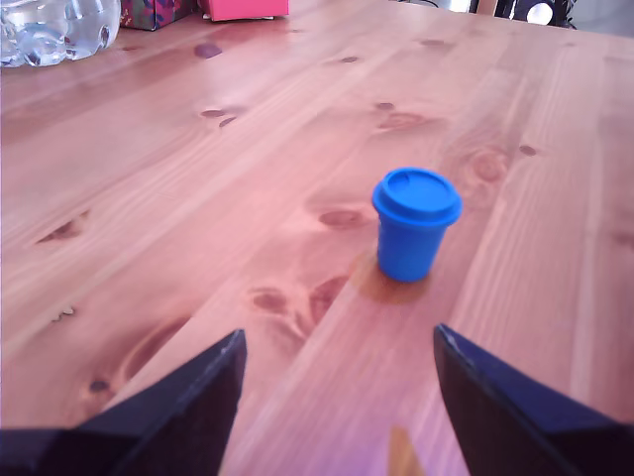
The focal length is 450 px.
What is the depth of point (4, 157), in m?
0.268
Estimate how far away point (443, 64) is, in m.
0.422
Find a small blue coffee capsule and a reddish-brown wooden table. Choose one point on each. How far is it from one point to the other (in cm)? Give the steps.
Small blue coffee capsule: pixel (416, 226), depth ≈ 17.3 cm
Reddish-brown wooden table: pixel (150, 178), depth ≈ 25.7 cm
Difference across the image ≈ 13.8 cm
Depth difference = 25.7 − 17.3 = 8.4 cm
Distance = √(difference across the image² + depth difference²) = √(13.8² + 8.4²) = 16.2 cm
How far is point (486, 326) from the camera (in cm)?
18.3
